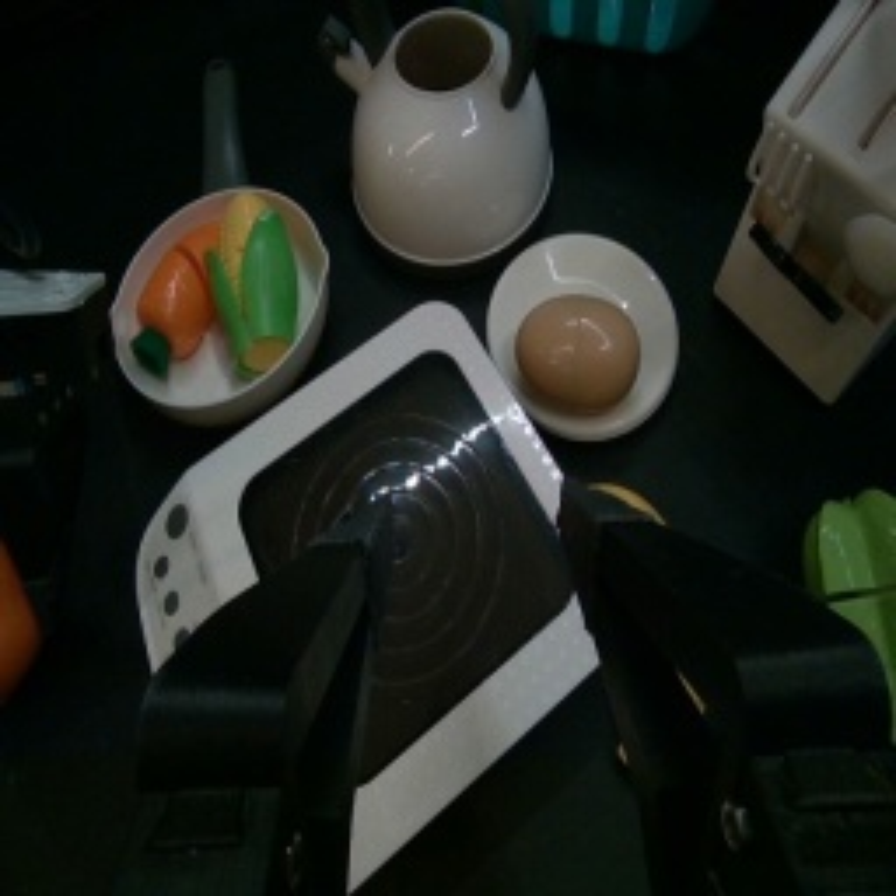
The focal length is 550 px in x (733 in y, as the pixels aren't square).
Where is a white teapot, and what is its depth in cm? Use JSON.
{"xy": [449, 141], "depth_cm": 25.9}
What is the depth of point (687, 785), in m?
0.100
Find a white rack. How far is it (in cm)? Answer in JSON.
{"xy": [824, 176], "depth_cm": 18.7}
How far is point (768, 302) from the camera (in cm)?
24.6
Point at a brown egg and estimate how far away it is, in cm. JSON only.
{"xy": [579, 344], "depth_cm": 23.3}
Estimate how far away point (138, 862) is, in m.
0.064
